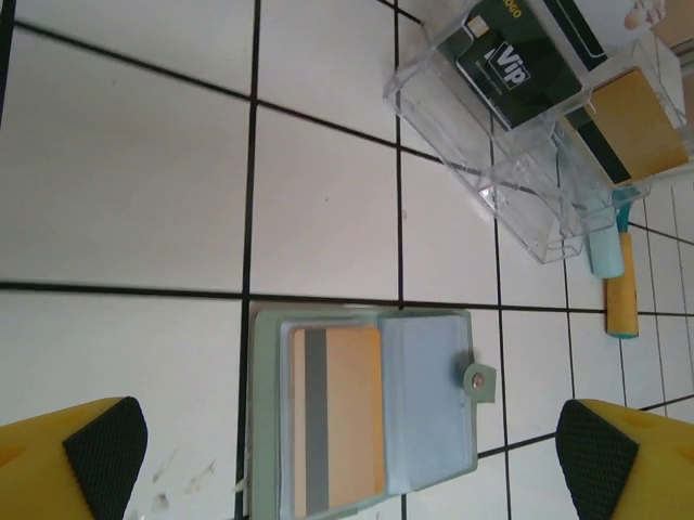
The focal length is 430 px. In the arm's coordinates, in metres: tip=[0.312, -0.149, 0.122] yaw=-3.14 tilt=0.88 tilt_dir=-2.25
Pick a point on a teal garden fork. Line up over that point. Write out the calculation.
Teal garden fork: at (622, 306)
Going straight down, the gripper lands at: (188, 379)
Error right in the image ~ 0.387 m
Error up in the image ~ 0.049 m
Image right, in the arm's axes = (cos(yaw), sin(yaw)) = (cos(-3.14), sin(-3.14)) = (-1.000, -0.002)
Image up, in the arm's axes = (-sin(yaw), cos(yaw)) = (0.002, -1.000)
Move = error right * image right + error up * image up = 0.387 * (-1.000, -0.002) + 0.049 * (0.002, -1.000) = (-0.387, -0.050) m
New position = tip + move = (0.312, -0.149) + (-0.387, -0.050) = (-0.075, -0.199) m
Length of the move = sqrt((-0.387)**2 + (-0.050)**2) = 0.390 m
Lined up before moving (within 0.02 m)? 0.390 >= 0.02, so no
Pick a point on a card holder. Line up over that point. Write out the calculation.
Card holder: at (428, 401)
Going straight down, the gripper lands at: (188, 379)
Error right in the image ~ 0.135 m
Error up in the image ~ -0.017 m
Image right, in the arm's axes = (cos(yaw), sin(yaw)) = (cos(-3.14), sin(-3.14)) = (-1.000, -0.002)
Image up, in the arm's axes = (-sin(yaw), cos(yaw)) = (0.002, -1.000)
Move = error right * image right + error up * image up = 0.135 * (-1.000, -0.002) + (-0.017) * (0.002, -1.000) = (-0.135, 0.017) m
New position = tip + move = (0.312, -0.149) + (-0.135, 0.017) = (0.177, -0.132) m
Length of the move = sqrt((-0.135)**2 + 0.017**2) = 0.136 m
Lined up before moving (within 0.02 m)? 0.136 >= 0.02, so no
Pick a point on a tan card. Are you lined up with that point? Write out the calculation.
Tan card: at (640, 125)
Going straight down, the gripper lands at: (188, 379)
Error right in the image ~ 0.266 m
Error up in the image ~ 0.164 m
Image right, in the arm's axes = (cos(yaw), sin(yaw)) = (cos(-3.14), sin(-3.14)) = (-1.000, -0.002)
Image up, in the arm's axes = (-sin(yaw), cos(yaw)) = (0.002, -1.000)
Move = error right * image right + error up * image up = 0.266 * (-1.000, -0.002) + 0.164 * (0.002, -1.000) = (-0.266, -0.165) m
New position = tip + move = (0.312, -0.149) + (-0.266, -0.165) = (0.046, -0.314) m
Length of the move = sqrt((-0.266)**2 + (-0.165)**2) = 0.313 m
Lined up (within 0.02 m)? 0.313 >= 0.02, so no
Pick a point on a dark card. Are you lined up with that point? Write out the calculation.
Dark card: at (518, 67)
Going straight down, the gripper lands at: (188, 379)
Error right in the image ~ 0.171 m
Error up in the image ~ 0.186 m
Image right, in the arm's axes = (cos(yaw), sin(yaw)) = (cos(-3.14), sin(-3.14)) = (-1.000, -0.002)
Image up, in the arm's axes = (-sin(yaw), cos(yaw)) = (0.002, -1.000)
Move = error right * image right + error up * image up = 0.171 * (-1.000, -0.002) + 0.186 * (0.002, -1.000) = (-0.171, -0.186) m
New position = tip + move = (0.312, -0.149) + (-0.171, -0.186) = (0.141, -0.335) m
Length of the move = sqrt((-0.171)**2 + (-0.186)**2) = 0.253 m
Lined up (within 0.02 m)? 0.253 >= 0.02, so no
